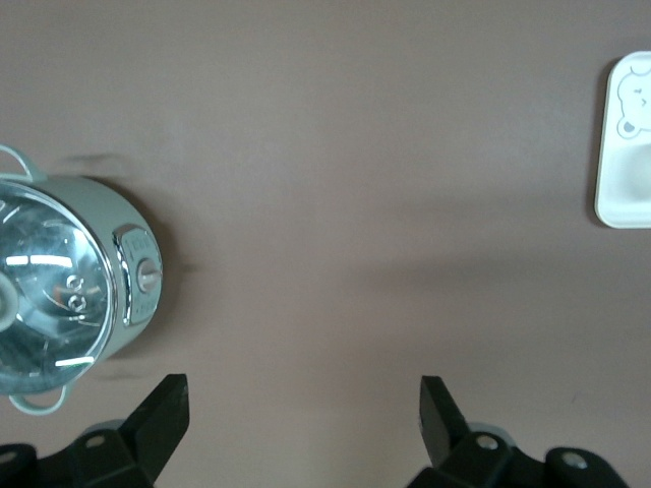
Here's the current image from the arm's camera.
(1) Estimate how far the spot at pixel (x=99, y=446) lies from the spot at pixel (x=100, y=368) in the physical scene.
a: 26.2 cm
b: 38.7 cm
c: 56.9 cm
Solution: c
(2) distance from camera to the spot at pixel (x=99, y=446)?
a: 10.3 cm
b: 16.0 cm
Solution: a
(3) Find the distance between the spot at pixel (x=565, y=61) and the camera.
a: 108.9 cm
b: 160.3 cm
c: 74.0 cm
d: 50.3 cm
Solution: d
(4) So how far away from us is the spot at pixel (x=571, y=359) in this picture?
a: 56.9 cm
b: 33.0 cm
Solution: a
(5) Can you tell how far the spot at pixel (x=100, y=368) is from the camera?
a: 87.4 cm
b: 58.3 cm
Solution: b
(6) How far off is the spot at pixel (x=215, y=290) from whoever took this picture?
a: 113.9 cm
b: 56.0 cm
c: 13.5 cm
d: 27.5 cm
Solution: b
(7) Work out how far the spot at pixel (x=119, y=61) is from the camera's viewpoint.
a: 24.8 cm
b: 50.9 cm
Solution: b
